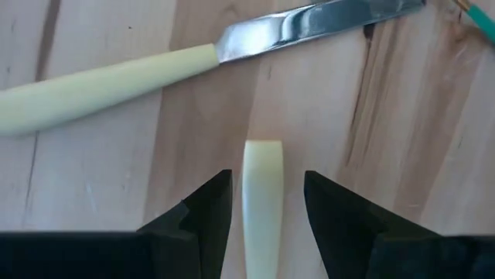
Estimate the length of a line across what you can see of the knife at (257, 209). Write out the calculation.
Physical size ≈ 2.0 cm
Edges: (242, 209), (282, 209)
Apparent size = 282 - 242 = 40 px
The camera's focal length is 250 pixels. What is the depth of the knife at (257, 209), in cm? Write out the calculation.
Distance = focal length · physical size / apparent size = 250 · 2.0 / 40 = 12.5 cm
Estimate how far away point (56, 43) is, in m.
0.114
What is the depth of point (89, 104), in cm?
11.8
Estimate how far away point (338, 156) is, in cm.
13.4
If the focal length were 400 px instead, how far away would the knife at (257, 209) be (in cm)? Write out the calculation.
Distance = focal length · physical size / apparent size = 400 · 2.0 / 40 = 20.0 cm
